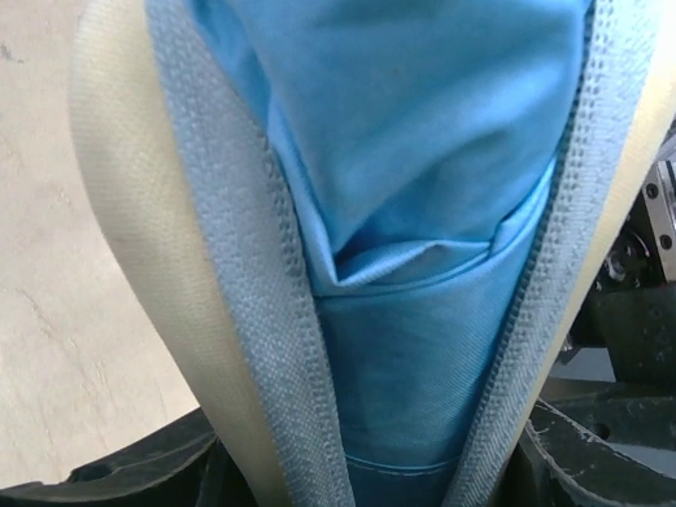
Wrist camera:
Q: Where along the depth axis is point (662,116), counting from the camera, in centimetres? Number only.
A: 5.8
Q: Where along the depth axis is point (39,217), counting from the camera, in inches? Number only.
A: 17.6
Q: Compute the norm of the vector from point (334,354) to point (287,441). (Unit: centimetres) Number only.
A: 1.4
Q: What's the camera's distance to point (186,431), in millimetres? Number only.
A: 92
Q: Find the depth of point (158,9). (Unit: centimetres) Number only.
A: 5.7
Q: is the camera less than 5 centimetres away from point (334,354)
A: No.
